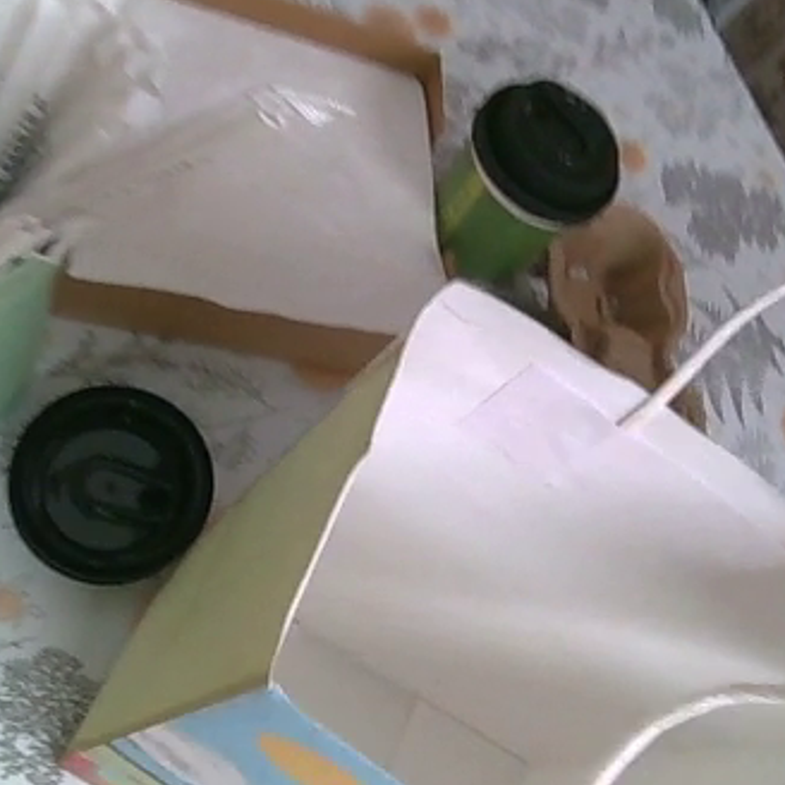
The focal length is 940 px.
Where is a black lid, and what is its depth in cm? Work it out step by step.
Pixel: (108, 489)
Endpoints: (8, 484), (211, 484)
Span in pixels = 211 - 8 = 203 px
Physical span ≈ 8.9 cm
Distance from the camera = focal length * physical span / span in pixels = 940 * 8.9 / 203 = 41.2 cm
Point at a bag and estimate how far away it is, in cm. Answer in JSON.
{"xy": [391, 688], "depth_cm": 45.4}
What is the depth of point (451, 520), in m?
0.328
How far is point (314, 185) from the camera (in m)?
0.518
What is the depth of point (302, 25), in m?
0.558
